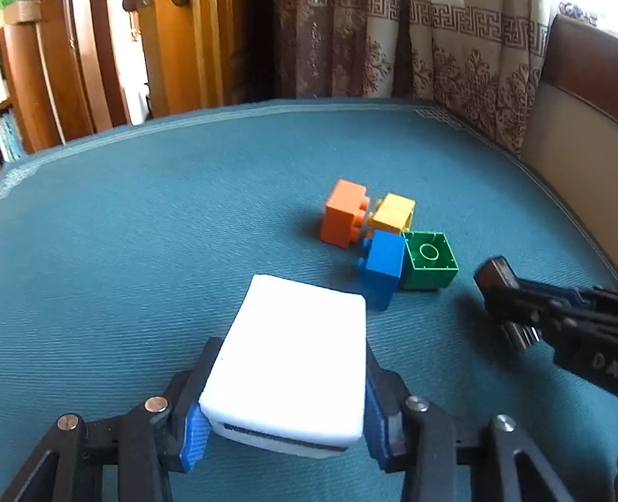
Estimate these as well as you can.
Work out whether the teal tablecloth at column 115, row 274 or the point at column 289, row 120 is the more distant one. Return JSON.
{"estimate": "point at column 289, row 120"}
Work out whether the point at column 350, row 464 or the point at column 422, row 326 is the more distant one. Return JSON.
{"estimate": "point at column 422, row 326"}
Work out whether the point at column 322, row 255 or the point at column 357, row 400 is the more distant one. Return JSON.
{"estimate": "point at column 322, row 255"}
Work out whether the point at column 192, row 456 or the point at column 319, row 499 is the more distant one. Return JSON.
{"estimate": "point at column 319, row 499"}
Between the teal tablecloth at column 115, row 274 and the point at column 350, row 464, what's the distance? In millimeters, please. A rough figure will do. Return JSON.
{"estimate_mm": 178}
